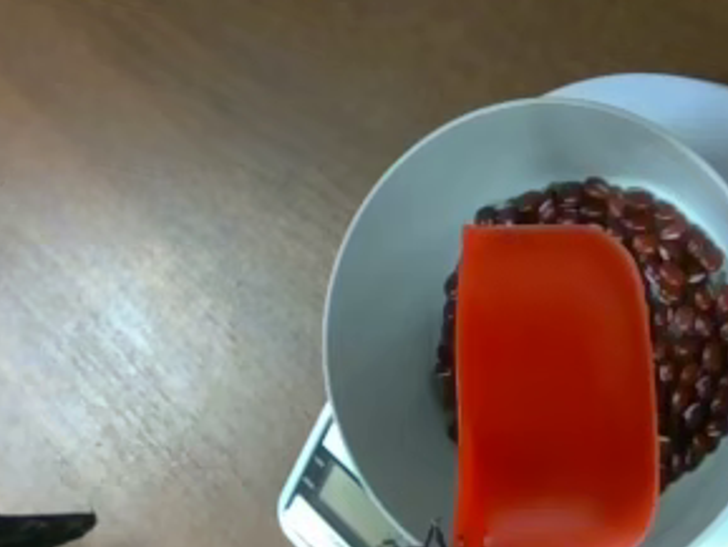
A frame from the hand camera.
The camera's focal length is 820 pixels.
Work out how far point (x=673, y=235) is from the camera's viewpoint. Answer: around 21.5 centimeters
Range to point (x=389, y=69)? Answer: around 32.5 centimeters
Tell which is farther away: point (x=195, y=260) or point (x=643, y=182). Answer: point (x=195, y=260)
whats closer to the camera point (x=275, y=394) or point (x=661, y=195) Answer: point (x=661, y=195)
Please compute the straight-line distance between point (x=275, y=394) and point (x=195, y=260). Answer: around 7.4 centimeters
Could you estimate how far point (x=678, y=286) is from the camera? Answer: around 21.1 centimeters
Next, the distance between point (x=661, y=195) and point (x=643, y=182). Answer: around 0.6 centimeters
